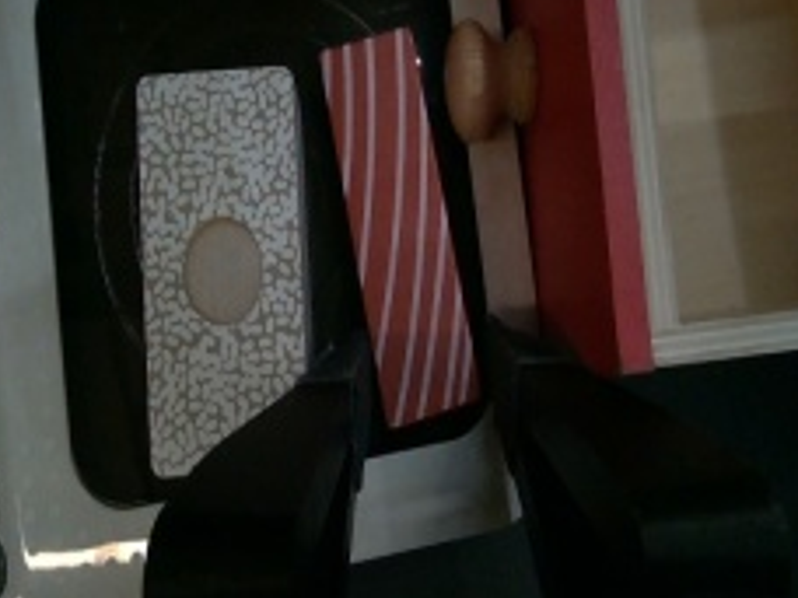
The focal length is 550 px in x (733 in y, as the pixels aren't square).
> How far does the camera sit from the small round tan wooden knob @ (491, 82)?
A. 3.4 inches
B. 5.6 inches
B
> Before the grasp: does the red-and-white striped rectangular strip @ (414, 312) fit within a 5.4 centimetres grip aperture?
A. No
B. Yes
B
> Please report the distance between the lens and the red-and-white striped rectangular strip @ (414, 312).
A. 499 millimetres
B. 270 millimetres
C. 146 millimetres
C
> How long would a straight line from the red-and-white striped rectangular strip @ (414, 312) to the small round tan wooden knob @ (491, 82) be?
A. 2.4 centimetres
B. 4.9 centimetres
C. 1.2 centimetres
B
